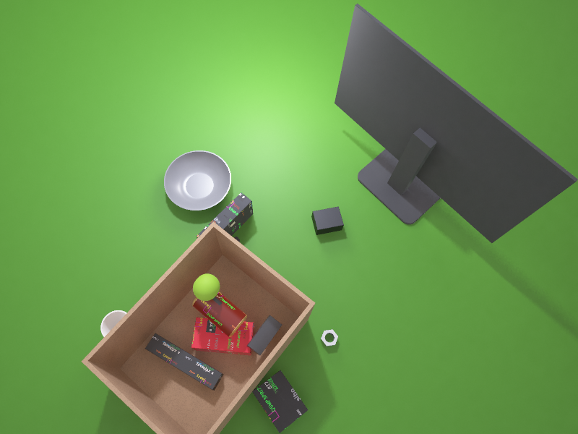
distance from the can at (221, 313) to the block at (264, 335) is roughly 11.9 cm
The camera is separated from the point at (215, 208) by 132.7 cm.
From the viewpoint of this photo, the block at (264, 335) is 111.0 cm away.
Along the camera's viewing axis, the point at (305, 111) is 146.3 cm out.
